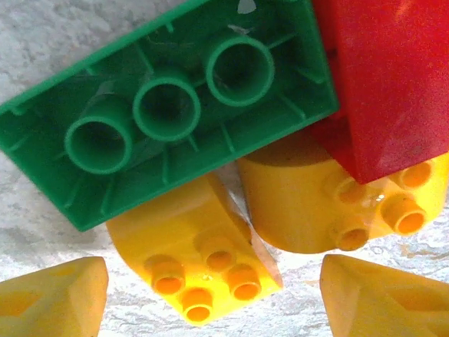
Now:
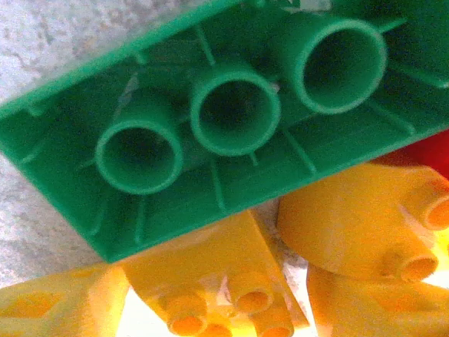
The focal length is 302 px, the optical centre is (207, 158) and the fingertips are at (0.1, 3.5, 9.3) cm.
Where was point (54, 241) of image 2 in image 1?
[43, 227]
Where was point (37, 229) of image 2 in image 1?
[28, 217]
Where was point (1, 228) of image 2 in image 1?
out of view
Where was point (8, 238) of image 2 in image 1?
[4, 225]
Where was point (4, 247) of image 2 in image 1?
[1, 234]
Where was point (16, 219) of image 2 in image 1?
[10, 208]
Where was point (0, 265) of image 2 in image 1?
out of view
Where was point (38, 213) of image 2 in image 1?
[29, 202]
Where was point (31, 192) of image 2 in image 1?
[23, 184]
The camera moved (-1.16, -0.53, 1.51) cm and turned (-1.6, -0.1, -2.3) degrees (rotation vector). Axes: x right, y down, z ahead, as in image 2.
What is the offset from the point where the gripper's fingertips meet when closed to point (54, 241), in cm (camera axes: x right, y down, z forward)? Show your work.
Match in image 1: (43, 227)
Lens distortion: small
Without the rotation = (43, 227) rotated by (1.6, 0.1, 2.3) degrees = (42, 212)
Shift in y = 212 - 241 = -29 px
Pixels from centre = 212 - 158 = 54 px
Depth = (focal length * move down - pixels from centre * move ahead) / shift = (302 * (-0.53) - 54 * 1.51) / (-29) = (-160.06 - 81.54) / (-29) = -241.6 / (-29) = 8.3 cm
Right of the camera = (x - centre x) * depth / focal length = (54 - 207) * 8.3 / 302 = -4.2 cm
Down from the camera = (y - centre y) * depth / focal length = (241 - 158) * 8.3 / 302 = 2.3 cm
Offset = (right, down, depth) - fingertips = (-4.2, 2.3, 8.3) - (0.1, 3.5, 9.3) = (-4.3, -1.2, -1.0) cm
Between the fingers? maybe
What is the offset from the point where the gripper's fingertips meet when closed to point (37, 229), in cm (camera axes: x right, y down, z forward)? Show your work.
Match in image 1: (28, 217)
Lens distortion: small
Without the rotation = (28, 217) rotated by (1.6, 0.1, 2.3) degrees = (28, 201)
Shift in y = 201 - 229 = -28 px
Pixels from centre = 201 - 158 = 43 px
Depth = (focal length * move down - pixels from centre * move ahead) / shift = (302 * (-0.53) - 43 * 1.51) / (-28) = (-160.06 - 64.93) / (-28) = -224.99 / (-28) = 8.0 cm
Right of the camera = (x - centre x) * depth / focal length = (37 - 207) * 8.0 / 302 = -4.5 cm
Down from the camera = (y - centre y) * depth / focal length = (229 - 158) * 8.0 / 302 = 1.9 cm
Offset = (right, down, depth) - fingertips = (-4.5, 1.9, 8.0) - (0.1, 3.5, 9.3) = (-4.6, -1.6, -1.3) cm
Between the fingers? no
